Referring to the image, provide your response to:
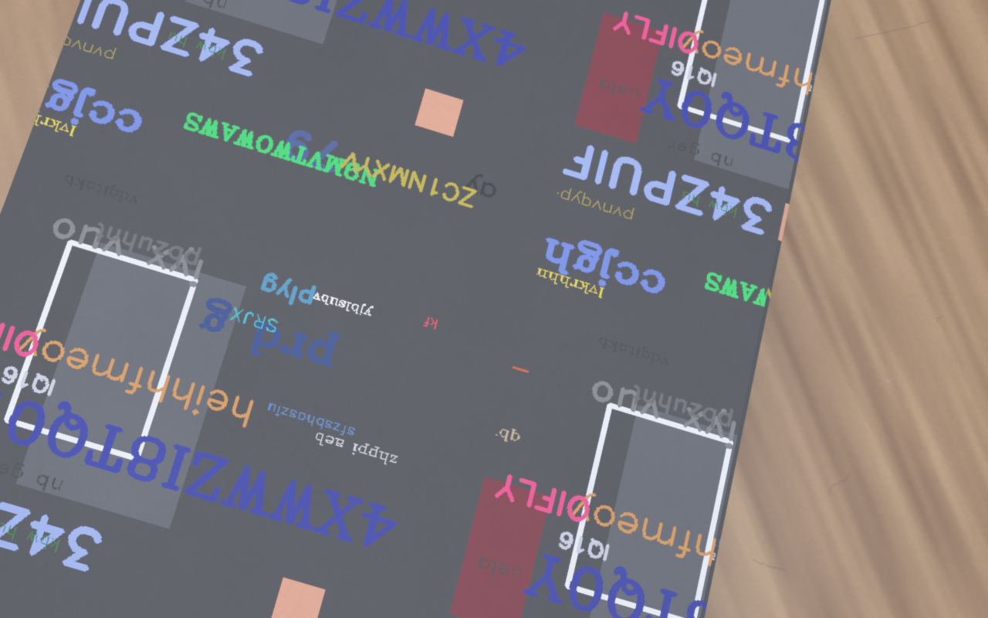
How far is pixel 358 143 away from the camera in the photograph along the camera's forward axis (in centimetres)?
47.7

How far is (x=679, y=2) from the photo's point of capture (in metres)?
0.505

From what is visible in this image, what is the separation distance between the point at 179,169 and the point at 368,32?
0.050 metres

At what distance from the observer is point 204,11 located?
18.98 inches

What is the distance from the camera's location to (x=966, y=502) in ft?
1.636

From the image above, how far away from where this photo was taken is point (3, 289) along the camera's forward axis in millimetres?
450

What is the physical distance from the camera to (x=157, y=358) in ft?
1.477

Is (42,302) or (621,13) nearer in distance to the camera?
(42,302)

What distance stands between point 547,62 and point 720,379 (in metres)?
0.075

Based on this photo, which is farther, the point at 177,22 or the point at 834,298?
the point at 834,298

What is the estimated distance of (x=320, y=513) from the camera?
444 millimetres

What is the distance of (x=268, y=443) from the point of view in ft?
1.468

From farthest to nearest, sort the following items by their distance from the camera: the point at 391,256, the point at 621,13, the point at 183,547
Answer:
1. the point at 621,13
2. the point at 391,256
3. the point at 183,547

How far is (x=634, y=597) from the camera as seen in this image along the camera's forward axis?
0.449m

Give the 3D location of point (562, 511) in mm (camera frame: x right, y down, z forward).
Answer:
(13, 38, 453)

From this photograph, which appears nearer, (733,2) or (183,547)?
(183,547)

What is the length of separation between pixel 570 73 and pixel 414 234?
0.050 m

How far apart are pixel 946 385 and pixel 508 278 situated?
0.333ft

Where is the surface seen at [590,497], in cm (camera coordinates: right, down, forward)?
(1.8, 3.5, 45.6)

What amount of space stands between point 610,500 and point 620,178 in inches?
2.68

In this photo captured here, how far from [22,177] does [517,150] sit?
0.096 meters

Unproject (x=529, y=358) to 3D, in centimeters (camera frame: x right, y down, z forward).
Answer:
(0.7, 0.9, 46.5)

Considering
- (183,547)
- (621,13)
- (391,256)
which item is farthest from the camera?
(621,13)
